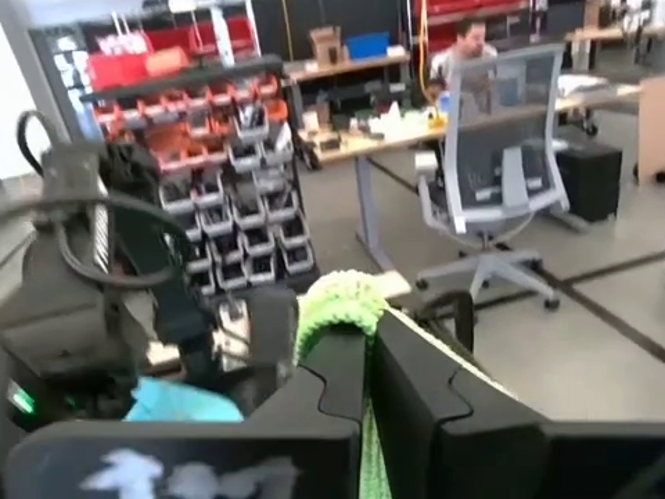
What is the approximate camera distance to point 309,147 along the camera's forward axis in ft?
7.54

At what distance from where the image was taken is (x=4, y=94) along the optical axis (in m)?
4.21

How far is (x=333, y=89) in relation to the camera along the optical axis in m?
3.85

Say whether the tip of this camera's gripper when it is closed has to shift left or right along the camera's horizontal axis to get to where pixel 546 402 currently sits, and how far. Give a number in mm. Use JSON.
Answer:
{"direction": "right", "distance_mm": 755}

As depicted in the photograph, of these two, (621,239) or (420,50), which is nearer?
(621,239)

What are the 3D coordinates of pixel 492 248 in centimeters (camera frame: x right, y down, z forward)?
(85.0, -0.3, 241.0)

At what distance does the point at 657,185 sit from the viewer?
3097mm

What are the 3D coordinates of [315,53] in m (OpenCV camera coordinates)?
(-0.152, -1.675, 3.835)

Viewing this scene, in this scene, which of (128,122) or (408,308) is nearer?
(408,308)

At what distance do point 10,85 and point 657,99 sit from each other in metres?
5.37

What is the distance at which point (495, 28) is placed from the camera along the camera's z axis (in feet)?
12.33

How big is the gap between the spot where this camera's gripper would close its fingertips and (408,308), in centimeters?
65.7

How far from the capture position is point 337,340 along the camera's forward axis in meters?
0.09

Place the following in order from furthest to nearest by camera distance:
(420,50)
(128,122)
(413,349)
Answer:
(420,50)
(128,122)
(413,349)

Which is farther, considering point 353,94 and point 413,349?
point 353,94

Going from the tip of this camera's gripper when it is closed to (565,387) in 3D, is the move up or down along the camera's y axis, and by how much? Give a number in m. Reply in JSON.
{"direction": "down", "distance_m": 0.488}

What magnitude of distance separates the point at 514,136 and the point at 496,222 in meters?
0.36

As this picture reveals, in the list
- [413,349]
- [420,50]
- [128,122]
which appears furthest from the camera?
[420,50]

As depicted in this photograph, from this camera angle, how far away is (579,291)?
216.3 centimetres

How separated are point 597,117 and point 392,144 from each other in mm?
2300

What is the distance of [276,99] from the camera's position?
207.0 cm

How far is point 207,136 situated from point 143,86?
0.34m

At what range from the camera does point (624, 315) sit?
1966 millimetres

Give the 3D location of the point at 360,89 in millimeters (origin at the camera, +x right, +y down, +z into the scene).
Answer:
(240, -1377, 3877)

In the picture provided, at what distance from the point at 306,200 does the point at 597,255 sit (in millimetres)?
2150

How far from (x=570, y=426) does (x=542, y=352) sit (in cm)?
202.7

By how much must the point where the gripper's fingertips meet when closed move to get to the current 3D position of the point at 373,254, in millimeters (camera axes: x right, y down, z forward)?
(230, 10, 2541)
